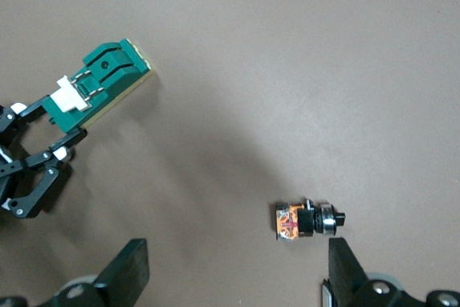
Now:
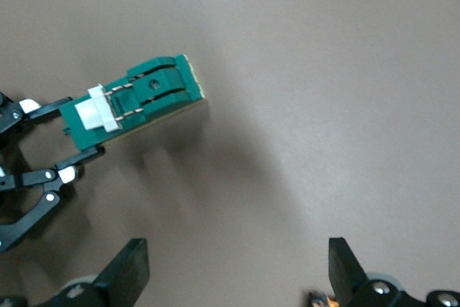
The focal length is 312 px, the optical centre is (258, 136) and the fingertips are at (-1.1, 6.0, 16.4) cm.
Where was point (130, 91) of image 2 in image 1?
[91, 76]
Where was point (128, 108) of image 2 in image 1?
[92, 89]
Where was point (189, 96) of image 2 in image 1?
[138, 69]
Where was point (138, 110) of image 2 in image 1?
[100, 89]
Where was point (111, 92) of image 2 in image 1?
[76, 79]
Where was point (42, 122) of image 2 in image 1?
[33, 120]
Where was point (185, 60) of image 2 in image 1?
[128, 43]
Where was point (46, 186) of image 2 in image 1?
[46, 165]
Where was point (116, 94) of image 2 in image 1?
[81, 81]
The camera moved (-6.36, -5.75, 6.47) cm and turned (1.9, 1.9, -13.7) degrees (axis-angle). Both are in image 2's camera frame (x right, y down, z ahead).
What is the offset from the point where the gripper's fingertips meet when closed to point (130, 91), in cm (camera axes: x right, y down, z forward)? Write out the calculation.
Match in image 1: (91, 76)
Lens distortion: small
Corrected for the turn = (91, 76) rotated by (-1.9, -1.9, 13.7) degrees = (97, 46)
Disparity in y = 46 - 91 = -45 px
Pixels from centre = 46 - 136 = -90 px
Depth = (focal length * move down - pixels from centre * move ahead) / disparity = (312 * (-5.75) - (-90) * 6.47) / (-45) = (-1794 - (-582.3)) / (-45) = -1211.7 / (-45) = 26.9 cm
Right of the camera ~ -11.2 cm
Down from the camera ~ -3.9 cm
Offset = (right, down, depth) - fingertips = (-11.2, -3.9, 26.9) - (-1.1, 6.0, 16.4) = (-10.1, -9.9, 10.5) cm
Between the fingers? no
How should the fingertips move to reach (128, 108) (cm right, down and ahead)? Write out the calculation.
Match in image 1: (92, 89)
Lens distortion: small
Corrected for the turn = (92, 89) rotated by (-1.9, -1.9, 13.7) degrees = (95, 59)
Disparity in y = 59 - 108 = -49 px
Pixels from centre = 59 - 136 = -77 px
Depth = (focal length * move down - pixels from centre * move ahead) / disparity = (312 * (-5.75) - (-77) * 6.47) / (-49) = (-1794 - (-498.19)) / (-49) = -1295.81 / (-49) = 26.4 cm
Right of the camera ~ -11.1 cm
Down from the camera ~ -2.3 cm
Offset = (right, down, depth) - fingertips = (-11.1, -2.3, 26.4) - (-1.1, 6.0, 16.4) = (-10.0, -8.3, 10.0) cm
Between the fingers? no
